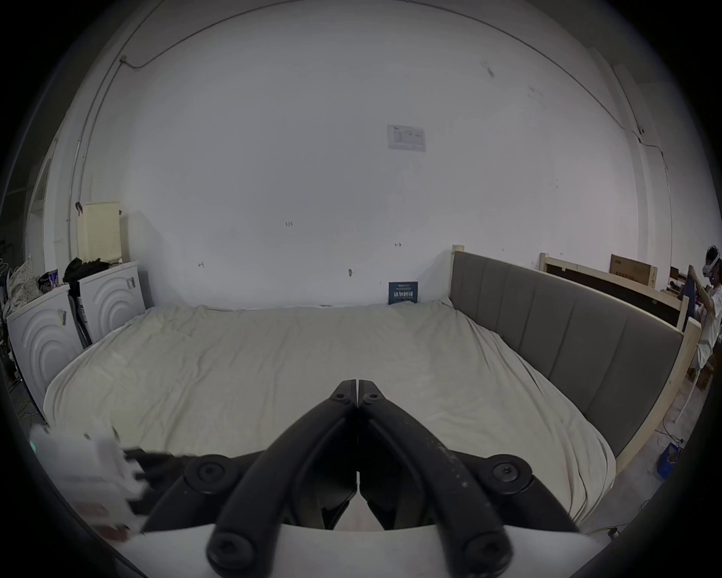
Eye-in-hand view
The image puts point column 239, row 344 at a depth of 73.0 cm.
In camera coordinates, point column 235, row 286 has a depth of 118.9 cm.
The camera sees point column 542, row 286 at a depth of 48.3 cm.
